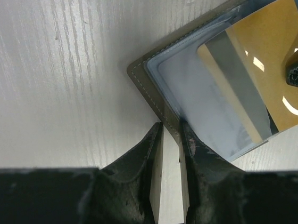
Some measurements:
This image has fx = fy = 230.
Q: What forward advance puts the fingertips level with the whitish card seen at (x=194, y=93)? [meters] A rough figure will do. Number only.
A: 0.01
Q: Does the direction the gripper faces take it within 0.01 metres of the whitish card seen at (x=194, y=93)? Answer yes or no.
A: no
